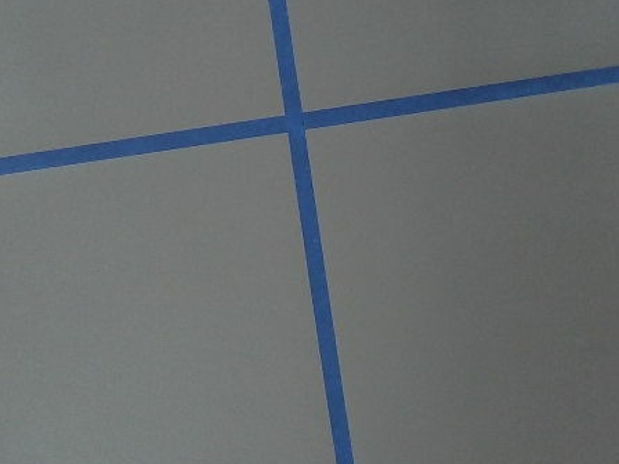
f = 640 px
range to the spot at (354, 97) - 37.2 cm
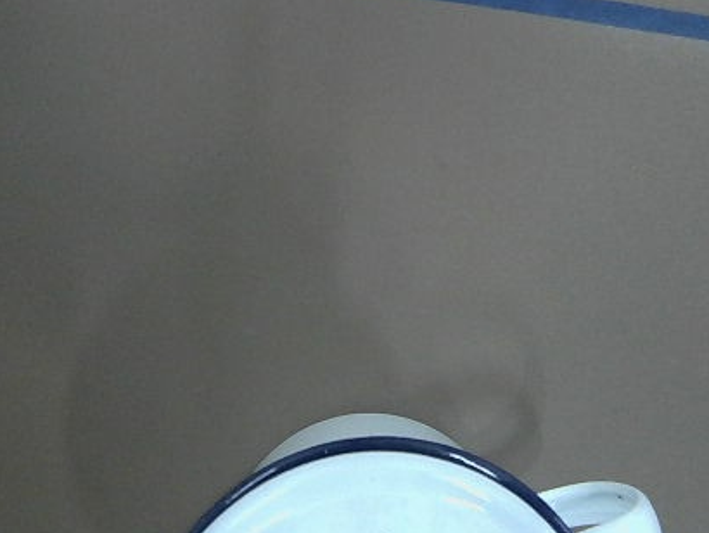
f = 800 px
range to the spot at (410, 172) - 29.5 cm
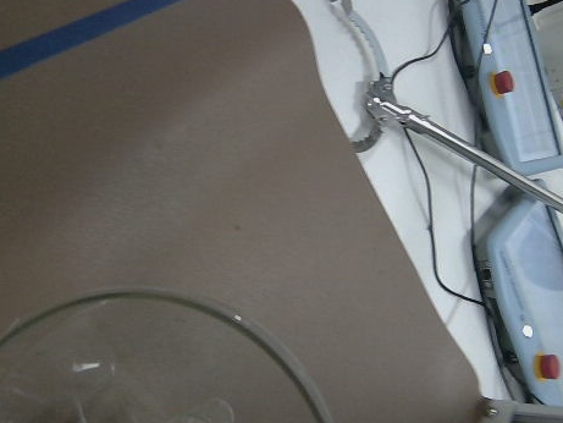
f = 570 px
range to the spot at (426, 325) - 40.6 cm
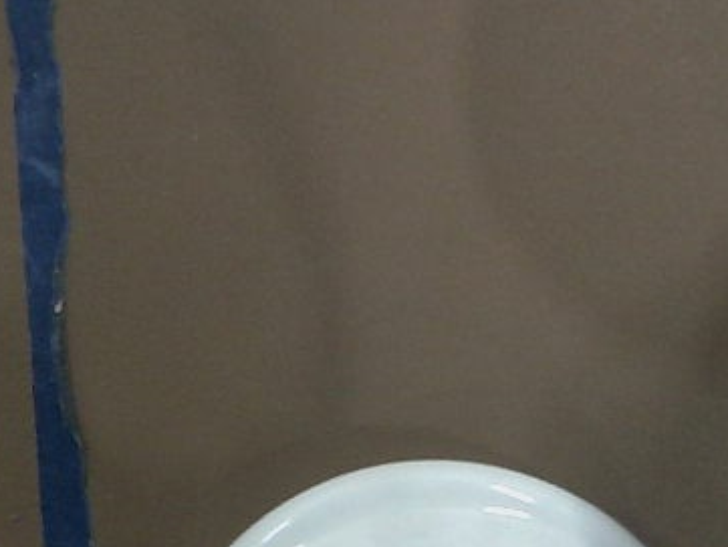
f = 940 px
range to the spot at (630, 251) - 19.0 cm
